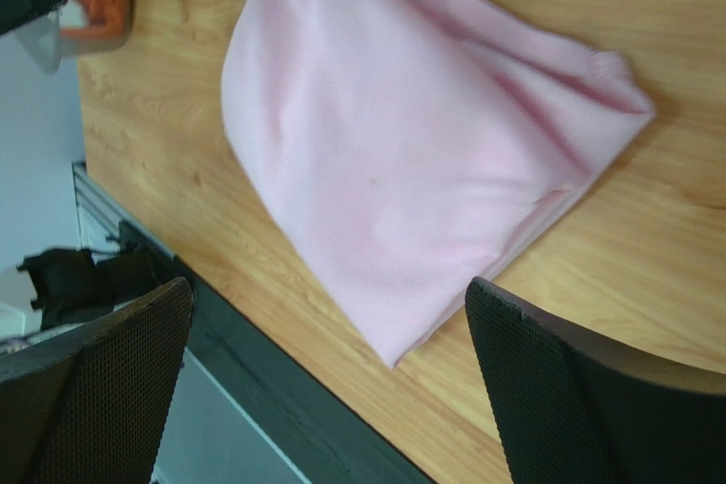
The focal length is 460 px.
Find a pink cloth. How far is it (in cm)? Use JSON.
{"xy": [429, 121], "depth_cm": 23.7}
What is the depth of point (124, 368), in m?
0.100
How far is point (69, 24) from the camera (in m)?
0.476
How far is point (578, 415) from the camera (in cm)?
8.2
